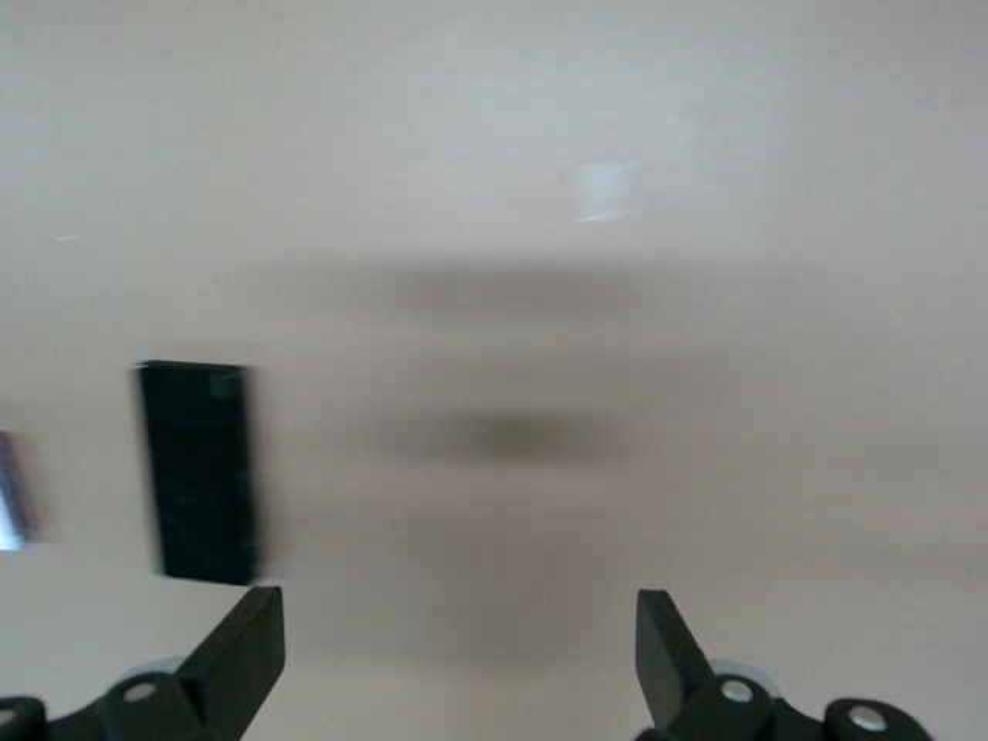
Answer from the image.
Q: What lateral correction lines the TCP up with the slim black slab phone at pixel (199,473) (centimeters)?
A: left by 19.3 cm
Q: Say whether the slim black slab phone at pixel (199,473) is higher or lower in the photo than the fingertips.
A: higher
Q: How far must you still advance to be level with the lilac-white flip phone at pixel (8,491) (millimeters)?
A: 253 mm
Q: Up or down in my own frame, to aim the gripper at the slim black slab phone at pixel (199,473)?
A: down
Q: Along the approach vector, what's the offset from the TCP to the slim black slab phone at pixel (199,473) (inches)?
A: 9.3 in
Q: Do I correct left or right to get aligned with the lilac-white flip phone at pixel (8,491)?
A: left
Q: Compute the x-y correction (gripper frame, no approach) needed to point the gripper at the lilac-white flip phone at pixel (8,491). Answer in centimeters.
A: left by 33.7 cm, down by 4.1 cm
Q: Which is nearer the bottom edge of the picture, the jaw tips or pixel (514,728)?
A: pixel (514,728)
